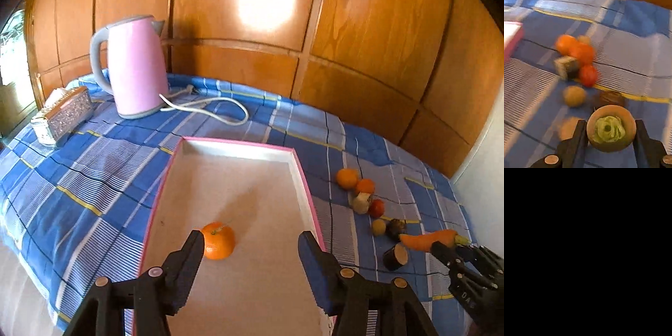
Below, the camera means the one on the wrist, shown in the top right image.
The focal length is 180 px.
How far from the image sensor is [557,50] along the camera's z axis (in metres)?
0.31

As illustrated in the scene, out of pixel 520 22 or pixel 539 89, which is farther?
pixel 520 22

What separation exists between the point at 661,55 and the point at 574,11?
0.728 ft

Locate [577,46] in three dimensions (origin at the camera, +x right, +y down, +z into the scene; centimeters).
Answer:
(-1.6, -5.7, 27.2)

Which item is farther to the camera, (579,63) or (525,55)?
(525,55)

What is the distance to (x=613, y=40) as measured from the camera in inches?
12.97

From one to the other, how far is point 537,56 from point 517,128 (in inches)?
5.43

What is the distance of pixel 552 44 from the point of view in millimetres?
326

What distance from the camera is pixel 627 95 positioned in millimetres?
249

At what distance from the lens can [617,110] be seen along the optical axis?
0.11 m

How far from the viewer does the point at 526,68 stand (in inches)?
11.09

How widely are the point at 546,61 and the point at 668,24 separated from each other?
0.28 meters

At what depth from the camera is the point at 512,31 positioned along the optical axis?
32.7 cm

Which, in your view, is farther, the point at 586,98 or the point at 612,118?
the point at 586,98

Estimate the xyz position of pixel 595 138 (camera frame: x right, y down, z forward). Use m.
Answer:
(0.004, 0.032, 0.104)

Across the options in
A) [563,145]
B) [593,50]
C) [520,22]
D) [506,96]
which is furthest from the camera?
[520,22]

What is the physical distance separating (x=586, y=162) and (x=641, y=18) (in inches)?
12.65

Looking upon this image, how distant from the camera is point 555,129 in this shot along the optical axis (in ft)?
0.69

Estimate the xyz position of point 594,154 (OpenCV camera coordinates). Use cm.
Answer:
(0.6, 7.8, 19.1)

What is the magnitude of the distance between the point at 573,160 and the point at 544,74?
20.6 cm

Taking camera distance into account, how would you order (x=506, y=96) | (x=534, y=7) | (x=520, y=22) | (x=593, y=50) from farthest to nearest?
(x=534, y=7), (x=520, y=22), (x=593, y=50), (x=506, y=96)

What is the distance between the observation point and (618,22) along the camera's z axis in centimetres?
36.5

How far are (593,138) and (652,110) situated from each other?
144 mm
